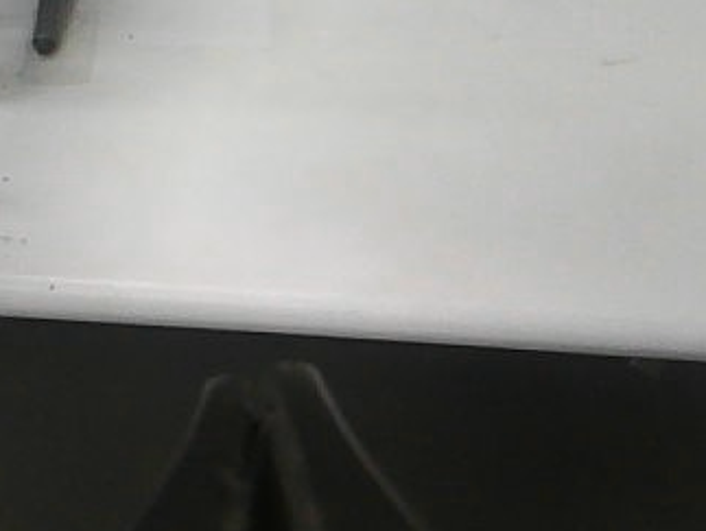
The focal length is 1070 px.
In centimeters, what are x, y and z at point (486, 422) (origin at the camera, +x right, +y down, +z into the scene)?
(12.4, 14.7, 105.3)

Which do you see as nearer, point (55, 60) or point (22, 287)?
point (22, 287)

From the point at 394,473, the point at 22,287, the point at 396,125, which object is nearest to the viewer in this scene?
the point at 22,287

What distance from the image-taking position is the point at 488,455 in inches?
40.98

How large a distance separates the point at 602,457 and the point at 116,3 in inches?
28.90

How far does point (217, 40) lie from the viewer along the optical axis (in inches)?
17.89

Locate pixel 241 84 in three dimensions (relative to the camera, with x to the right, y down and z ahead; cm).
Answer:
(-4.6, -7.6, 44.4)

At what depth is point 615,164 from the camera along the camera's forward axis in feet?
1.44

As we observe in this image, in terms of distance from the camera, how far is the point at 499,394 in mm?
1064

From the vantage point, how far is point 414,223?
41.9 cm

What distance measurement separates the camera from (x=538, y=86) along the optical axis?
453 millimetres

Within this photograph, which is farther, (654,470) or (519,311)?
(654,470)

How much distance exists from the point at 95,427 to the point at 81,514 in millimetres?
86

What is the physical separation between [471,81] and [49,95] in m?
0.18

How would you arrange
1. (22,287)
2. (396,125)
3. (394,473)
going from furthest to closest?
(394,473) > (396,125) > (22,287)

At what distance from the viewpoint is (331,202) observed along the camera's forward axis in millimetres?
422

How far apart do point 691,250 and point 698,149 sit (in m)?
0.05

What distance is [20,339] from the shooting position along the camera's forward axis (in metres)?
1.06

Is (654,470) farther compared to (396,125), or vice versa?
(654,470)

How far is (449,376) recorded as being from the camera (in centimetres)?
102.2

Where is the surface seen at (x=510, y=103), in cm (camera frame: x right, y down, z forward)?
(6.5, -6.7, 44.8)

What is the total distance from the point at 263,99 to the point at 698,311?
0.18m

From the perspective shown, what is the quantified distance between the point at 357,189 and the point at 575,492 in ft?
2.25
